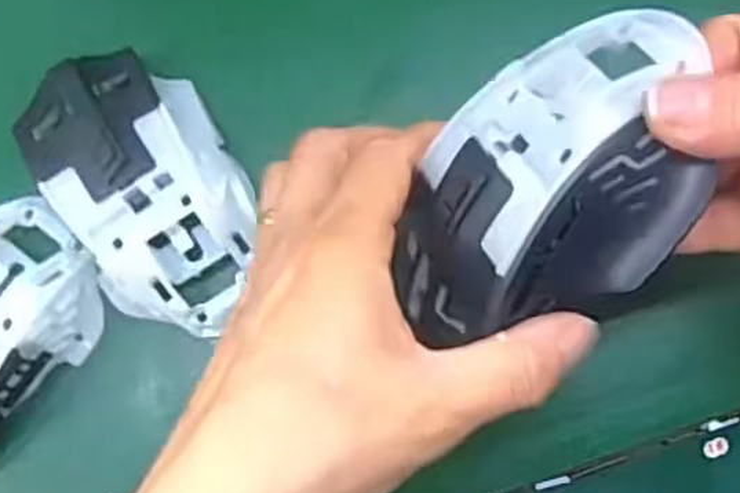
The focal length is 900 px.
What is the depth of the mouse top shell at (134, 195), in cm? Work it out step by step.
Edges: (53, 66), (223, 327)
True size ~ 11.6 cm
Apparent size = sqrt((223 - 53)**2 + (327 - 66)**2) = 311 px
Depth = focal length * true size / apparent size = 900 * 11.6 / 311 = 33.6 cm
